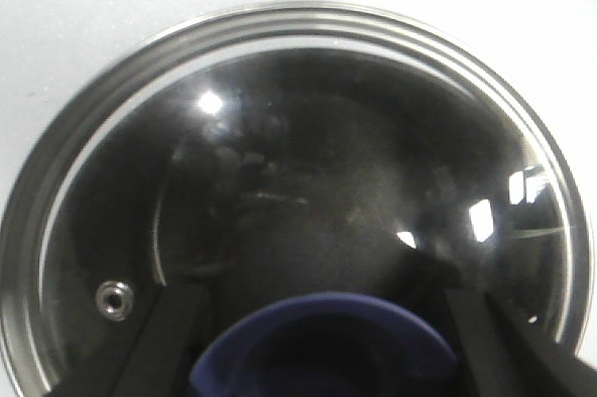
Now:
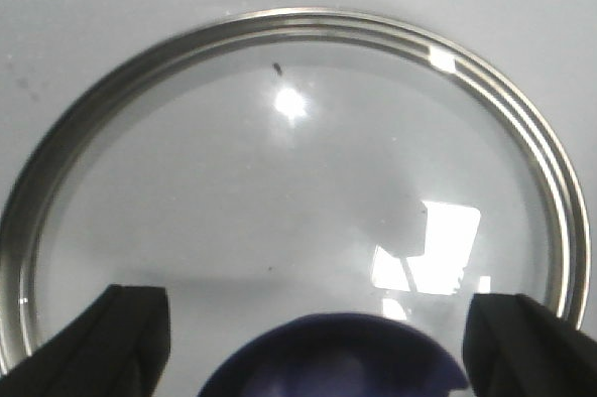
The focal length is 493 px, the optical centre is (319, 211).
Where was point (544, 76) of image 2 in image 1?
out of view
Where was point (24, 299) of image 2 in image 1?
out of view
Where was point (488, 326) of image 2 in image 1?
on the gripper
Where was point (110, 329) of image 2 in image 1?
on the gripper
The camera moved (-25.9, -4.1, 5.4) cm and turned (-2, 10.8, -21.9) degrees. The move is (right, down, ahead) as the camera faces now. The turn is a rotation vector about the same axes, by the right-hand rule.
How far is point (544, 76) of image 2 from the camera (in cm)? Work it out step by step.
In image 1: out of view, so can't triangulate
Depth ≈ 14.5 cm
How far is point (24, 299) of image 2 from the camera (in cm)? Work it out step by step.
In image 1: out of view, so can't triangulate
Depth ≈ 13.8 cm
